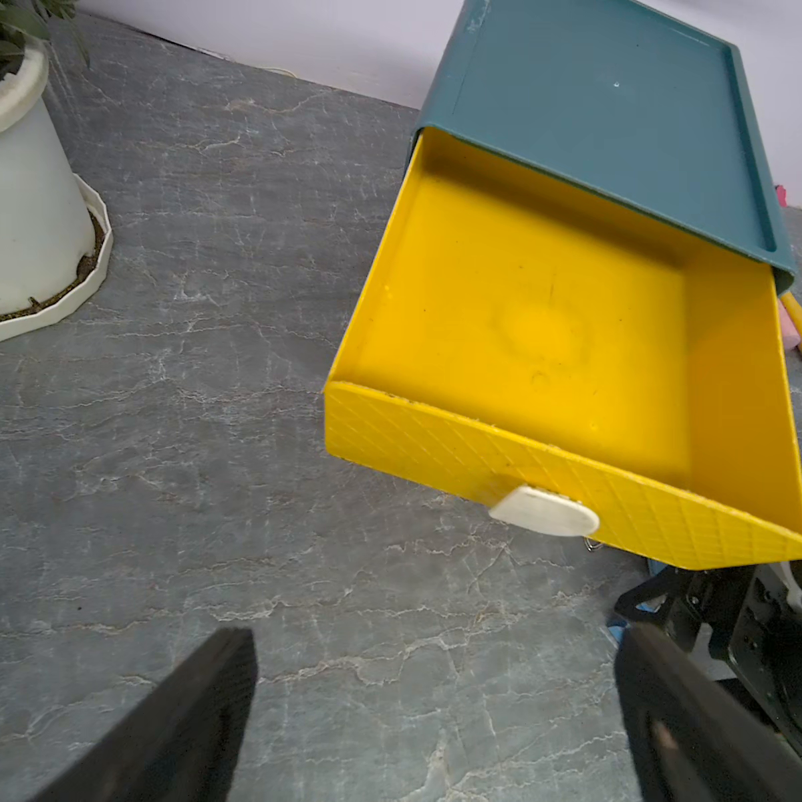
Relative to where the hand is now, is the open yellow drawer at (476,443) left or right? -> Hmm, right.
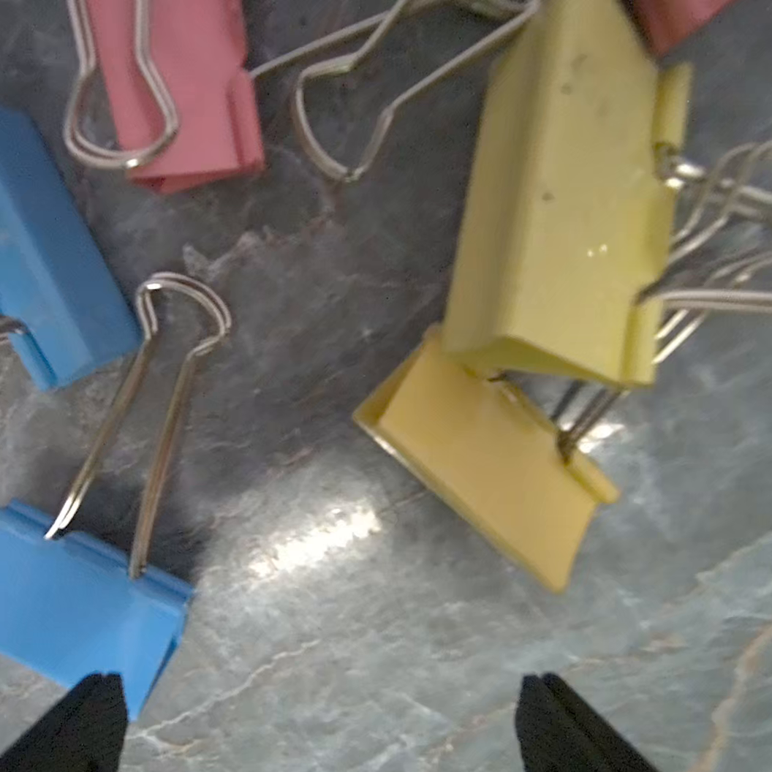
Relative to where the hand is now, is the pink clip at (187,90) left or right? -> Hmm, left.
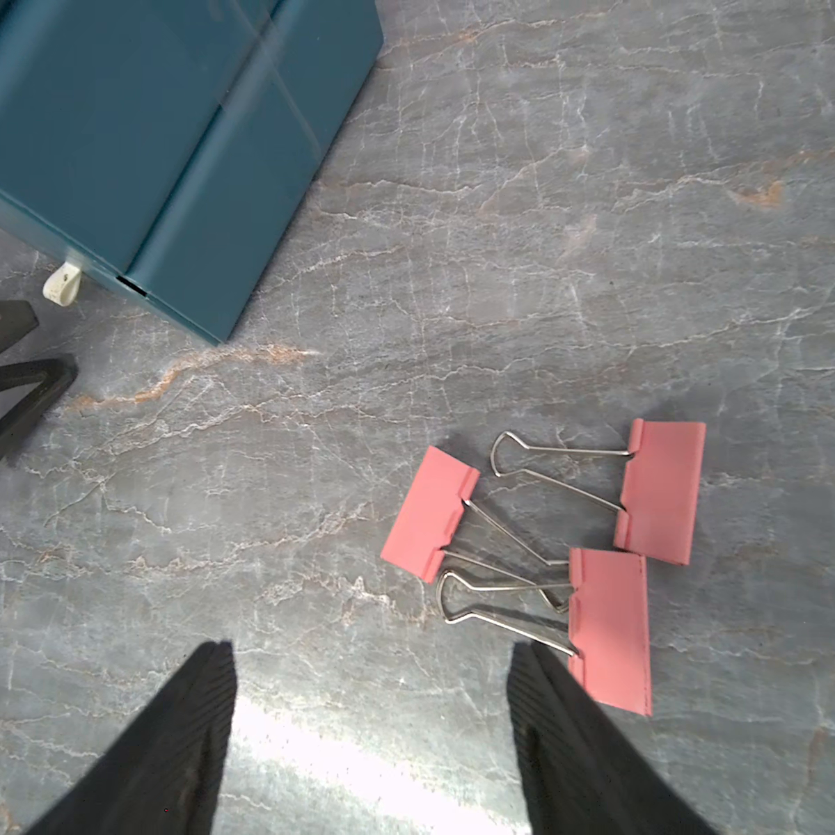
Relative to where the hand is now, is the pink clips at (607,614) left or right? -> Hmm, right.
